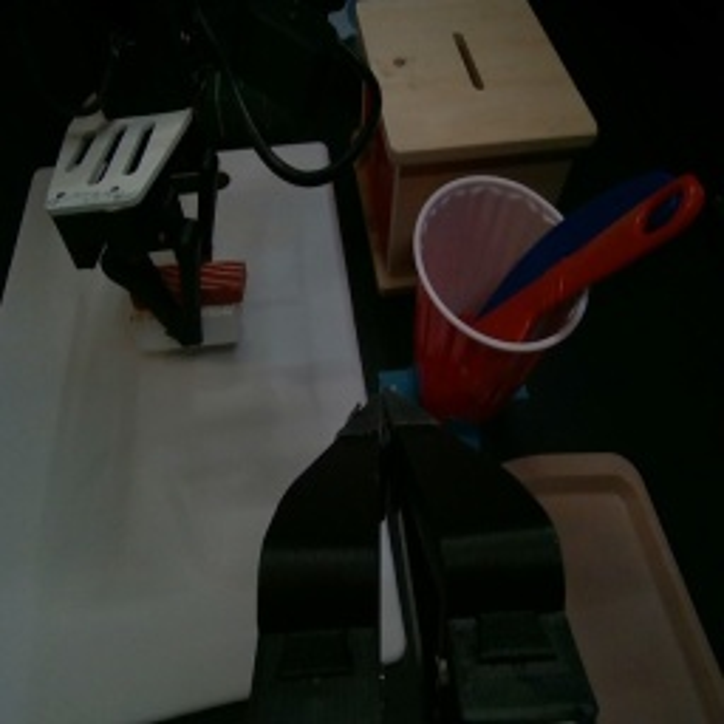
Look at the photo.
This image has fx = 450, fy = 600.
between the sushi seen at [216, 284] and pixel [394, 575] which is further from camera sushi seen at [216, 284]
Need the closer of pixel [397, 657] and pixel [470, 295] to the camera. pixel [397, 657]
Next, the distance between the sushi seen at [216, 284] and pixel [487, 261]. Use millimetres. Number only. 172
Who is nearer to the camera, pixel [151, 108] or pixel [482, 219]? pixel [151, 108]
